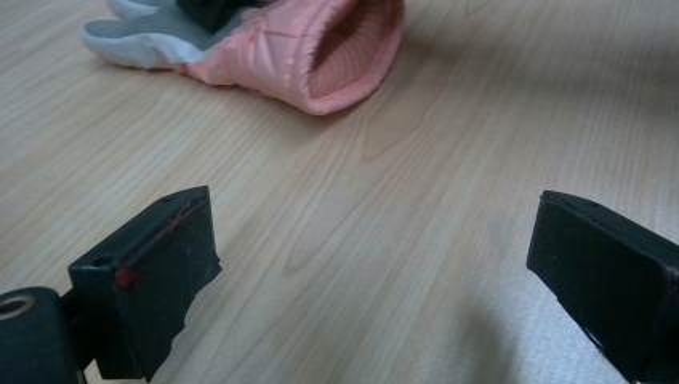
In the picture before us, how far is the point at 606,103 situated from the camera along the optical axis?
0.517ft

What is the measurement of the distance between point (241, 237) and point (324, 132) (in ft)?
0.210

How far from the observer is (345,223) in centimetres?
13.7

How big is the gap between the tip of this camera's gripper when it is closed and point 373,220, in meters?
0.024

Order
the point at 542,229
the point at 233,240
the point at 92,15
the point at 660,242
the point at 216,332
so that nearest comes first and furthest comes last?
1. the point at 660,242
2. the point at 542,229
3. the point at 216,332
4. the point at 233,240
5. the point at 92,15

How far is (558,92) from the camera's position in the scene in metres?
0.165

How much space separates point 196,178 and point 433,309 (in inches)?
4.59

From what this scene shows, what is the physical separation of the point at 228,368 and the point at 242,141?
0.334ft

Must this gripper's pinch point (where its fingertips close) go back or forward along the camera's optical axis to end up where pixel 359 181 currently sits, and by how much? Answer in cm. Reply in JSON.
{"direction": "forward", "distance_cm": 3.5}

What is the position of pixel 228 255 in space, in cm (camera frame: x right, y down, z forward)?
(-4.3, 2.4, 13.5)

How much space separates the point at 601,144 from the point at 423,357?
0.116m

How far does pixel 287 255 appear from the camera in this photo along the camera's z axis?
0.132 metres

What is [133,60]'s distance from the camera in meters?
0.210

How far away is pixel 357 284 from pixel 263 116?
103 mm

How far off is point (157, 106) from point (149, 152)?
0.037 metres

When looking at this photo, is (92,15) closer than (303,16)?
No

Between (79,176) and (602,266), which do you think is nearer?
(602,266)

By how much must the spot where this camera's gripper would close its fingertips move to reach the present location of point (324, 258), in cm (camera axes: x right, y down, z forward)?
(-1.5, 1.7, 1.6)

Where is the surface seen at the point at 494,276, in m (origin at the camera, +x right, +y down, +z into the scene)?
(0.053, 0.029, 0.119)

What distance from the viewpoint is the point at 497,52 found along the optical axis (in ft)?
0.614

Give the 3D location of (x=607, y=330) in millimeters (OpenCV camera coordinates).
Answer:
(54, 28, 70)

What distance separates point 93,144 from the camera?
18.3cm

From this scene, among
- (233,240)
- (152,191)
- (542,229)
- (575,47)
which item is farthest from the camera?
(575,47)

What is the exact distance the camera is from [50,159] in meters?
0.181

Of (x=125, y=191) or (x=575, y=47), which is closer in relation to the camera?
(x=125, y=191)

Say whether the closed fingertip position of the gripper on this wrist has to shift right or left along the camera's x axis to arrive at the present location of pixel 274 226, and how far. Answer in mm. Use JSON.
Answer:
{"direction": "left", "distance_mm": 36}

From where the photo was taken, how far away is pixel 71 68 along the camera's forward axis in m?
0.233
